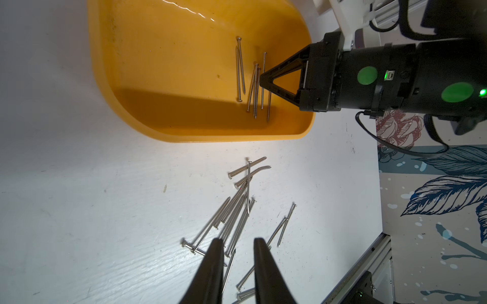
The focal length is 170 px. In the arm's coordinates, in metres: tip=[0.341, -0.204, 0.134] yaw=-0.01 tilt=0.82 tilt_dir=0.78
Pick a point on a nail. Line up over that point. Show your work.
Nail: at (293, 206)
Spot straight below the gripper: (176, 204)
Error right in the image ≈ 0.206 m
Error up in the image ≈ -0.031 m
Image right, in the arm's axes = (cos(yaw), sin(yaw)) = (cos(-0.01), sin(-0.01)) = (1.000, -0.010)
Image up, in the arm's axes = (-sin(yaw), cos(yaw)) = (0.010, 1.000)
Move = error right × image right + error up × image up = 0.206 × (1.000, -0.010) + (-0.031) × (0.010, 1.000) = (0.206, -0.033) m
Goal = tip + move = (0.341, -0.204) + (0.206, -0.033) = (0.547, -0.237) m
Length of the move = √(0.206² + (-0.033)²) = 0.209 m
Lined up to begin with (within 0.02 m)? 0.209 ≥ 0.02, so no
